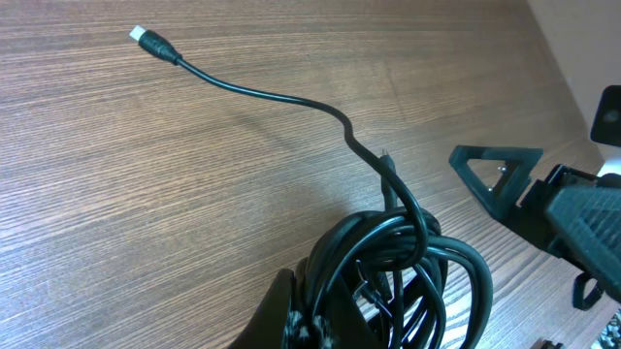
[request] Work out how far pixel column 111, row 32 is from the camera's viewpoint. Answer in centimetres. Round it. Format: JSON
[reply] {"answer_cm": 29}
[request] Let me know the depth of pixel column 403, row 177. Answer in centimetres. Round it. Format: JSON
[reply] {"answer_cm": 39}
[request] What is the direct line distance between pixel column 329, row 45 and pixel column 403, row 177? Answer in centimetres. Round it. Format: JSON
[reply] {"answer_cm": 19}
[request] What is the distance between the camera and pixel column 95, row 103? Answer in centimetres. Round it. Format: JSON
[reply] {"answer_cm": 27}
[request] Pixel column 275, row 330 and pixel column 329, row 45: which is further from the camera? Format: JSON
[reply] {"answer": "pixel column 329, row 45"}
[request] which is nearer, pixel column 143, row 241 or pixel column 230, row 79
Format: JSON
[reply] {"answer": "pixel column 143, row 241"}
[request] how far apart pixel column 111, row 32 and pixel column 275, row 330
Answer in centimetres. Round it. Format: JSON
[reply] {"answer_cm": 33}
